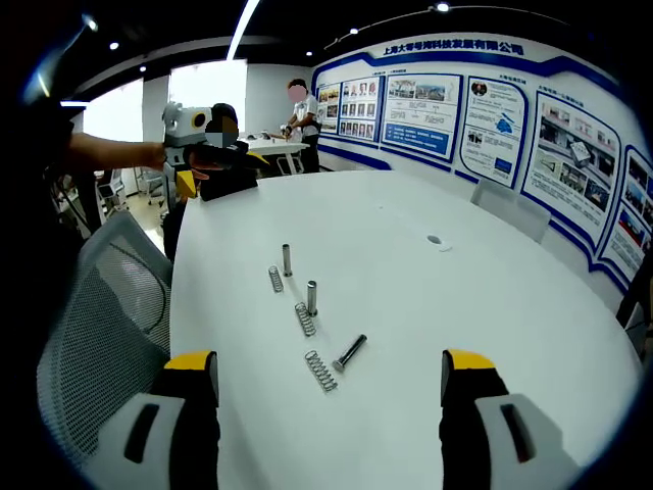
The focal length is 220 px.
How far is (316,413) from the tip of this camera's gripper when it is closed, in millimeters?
123

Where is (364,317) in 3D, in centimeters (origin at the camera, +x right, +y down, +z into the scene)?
(5.0, 9.6, 30.1)

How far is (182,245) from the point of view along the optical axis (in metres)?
0.422

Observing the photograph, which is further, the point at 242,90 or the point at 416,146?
the point at 242,90

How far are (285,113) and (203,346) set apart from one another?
508.9 centimetres

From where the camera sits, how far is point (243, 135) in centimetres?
391.4

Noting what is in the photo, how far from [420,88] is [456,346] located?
2.812 meters

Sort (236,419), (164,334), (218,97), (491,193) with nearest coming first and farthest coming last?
(236,419) → (164,334) → (491,193) → (218,97)

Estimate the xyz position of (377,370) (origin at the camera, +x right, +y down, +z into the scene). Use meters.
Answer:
(0.057, 0.143, 0.230)

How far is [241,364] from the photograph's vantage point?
0.220 metres

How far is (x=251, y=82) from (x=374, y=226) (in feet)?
15.921

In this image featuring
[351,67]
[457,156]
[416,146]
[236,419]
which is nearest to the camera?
[236,419]

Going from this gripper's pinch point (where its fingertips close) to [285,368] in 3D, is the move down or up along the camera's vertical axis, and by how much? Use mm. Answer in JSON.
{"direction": "down", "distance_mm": 75}

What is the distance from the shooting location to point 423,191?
3.010 feet

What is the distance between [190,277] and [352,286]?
0.981 ft

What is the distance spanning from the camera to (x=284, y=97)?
12.548 feet

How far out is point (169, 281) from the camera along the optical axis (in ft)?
1.170

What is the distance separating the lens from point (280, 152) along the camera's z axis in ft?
6.976

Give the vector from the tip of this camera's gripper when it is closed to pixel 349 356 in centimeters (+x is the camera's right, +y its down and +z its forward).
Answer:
(1.9, 6.5, 11.3)

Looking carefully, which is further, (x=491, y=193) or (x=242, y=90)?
(x=242, y=90)

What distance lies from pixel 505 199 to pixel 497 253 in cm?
48.9

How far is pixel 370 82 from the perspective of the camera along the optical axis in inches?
98.04

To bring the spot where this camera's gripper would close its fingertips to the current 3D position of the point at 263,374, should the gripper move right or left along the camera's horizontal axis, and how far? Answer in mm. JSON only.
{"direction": "left", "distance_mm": 82}

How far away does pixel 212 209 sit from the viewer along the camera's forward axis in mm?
598

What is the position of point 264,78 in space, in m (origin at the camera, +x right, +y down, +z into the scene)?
(-1.426, -3.791, 3.378)

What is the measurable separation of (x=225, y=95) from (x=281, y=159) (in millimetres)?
2821

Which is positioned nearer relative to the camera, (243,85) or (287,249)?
(287,249)
